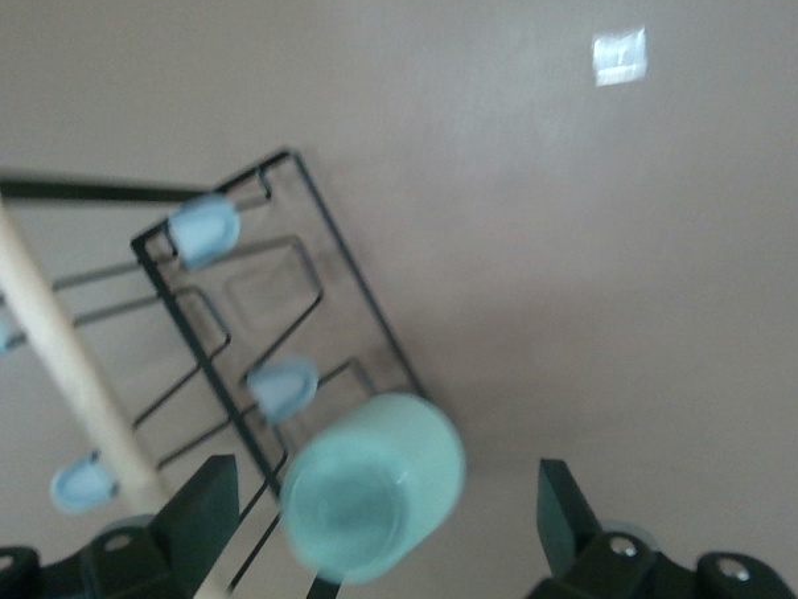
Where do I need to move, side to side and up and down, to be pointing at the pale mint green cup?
The gripper is lined up with the pale mint green cup once it moves 0.009m left and 0.026m down.
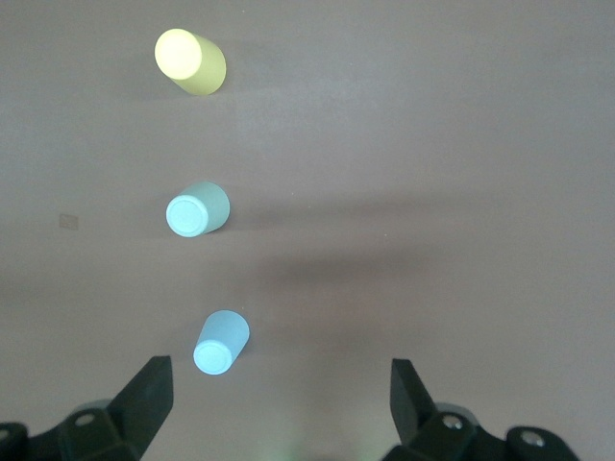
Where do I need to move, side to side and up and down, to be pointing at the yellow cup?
The gripper is lined up with the yellow cup once it moves 0.130m left and 0.232m up.
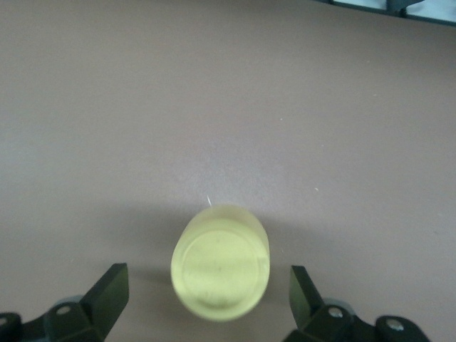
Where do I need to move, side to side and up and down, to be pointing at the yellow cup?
The gripper is lined up with the yellow cup once it moves 0.006m right and 0.016m up.
